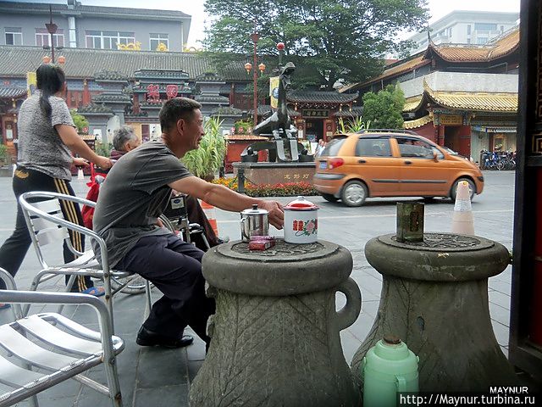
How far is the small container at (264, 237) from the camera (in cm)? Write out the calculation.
Opposite edges: (251, 236), (275, 243)
Real span ~ 8.2 cm
Apparent span = sqrt((275 - 251)**2 + (243 - 236)**2) = 25 px
Focal length ~ 440 px
Depth = focal length * real span / apparent span = 440 * 8.2 / 25 = 144.3 cm
